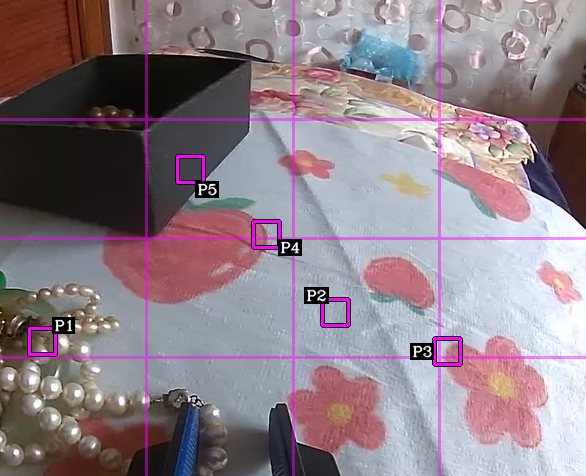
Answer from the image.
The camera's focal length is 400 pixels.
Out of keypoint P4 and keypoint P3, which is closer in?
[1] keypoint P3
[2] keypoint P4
1
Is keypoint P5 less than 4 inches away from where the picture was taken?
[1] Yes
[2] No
2
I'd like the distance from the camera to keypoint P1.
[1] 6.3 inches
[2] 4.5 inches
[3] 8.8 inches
2
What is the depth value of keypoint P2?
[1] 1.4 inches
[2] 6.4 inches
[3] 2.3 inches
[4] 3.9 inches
2
